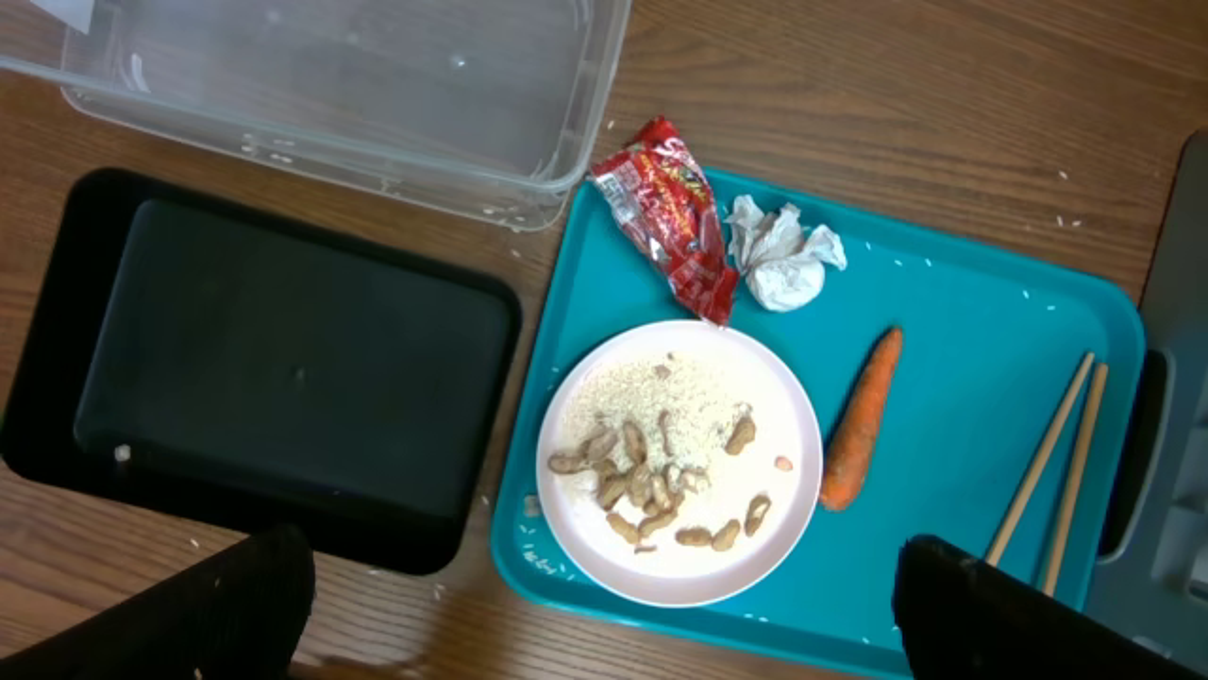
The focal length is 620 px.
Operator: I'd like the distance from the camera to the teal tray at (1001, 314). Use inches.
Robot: 17.0 inches
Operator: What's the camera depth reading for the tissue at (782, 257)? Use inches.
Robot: 15.4 inches
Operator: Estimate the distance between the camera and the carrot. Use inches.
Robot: 15.6 inches
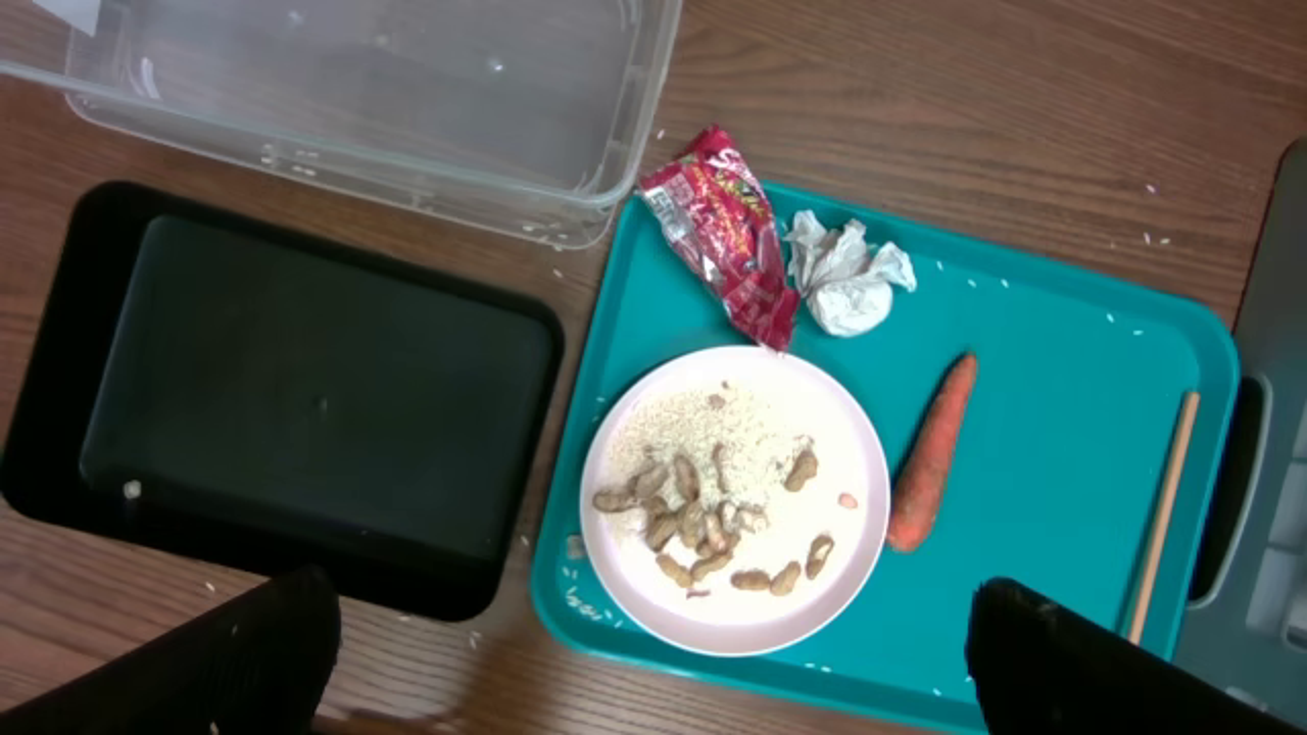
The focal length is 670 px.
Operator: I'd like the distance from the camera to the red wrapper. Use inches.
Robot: 15.1 inches
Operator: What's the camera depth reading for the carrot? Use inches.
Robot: 15.6 inches
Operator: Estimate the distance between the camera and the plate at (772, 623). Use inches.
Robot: 16.0 inches
